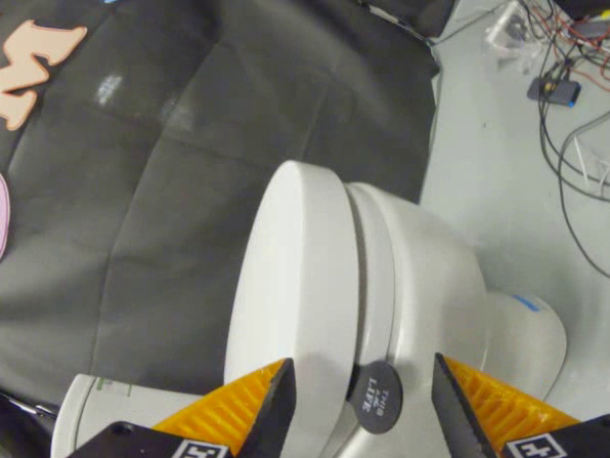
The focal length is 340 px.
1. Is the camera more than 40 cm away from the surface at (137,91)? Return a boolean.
True
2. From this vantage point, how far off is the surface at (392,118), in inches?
Depth: 31.1 in.
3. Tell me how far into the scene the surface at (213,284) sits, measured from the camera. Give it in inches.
Maybe 26.5 in.
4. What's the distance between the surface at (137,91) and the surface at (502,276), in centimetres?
Straight line: 82.4 cm.
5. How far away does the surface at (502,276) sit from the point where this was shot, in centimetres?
Roughly 45.5 cm from the viewpoint.
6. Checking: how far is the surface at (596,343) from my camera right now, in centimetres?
The surface at (596,343) sits about 26.3 cm away.
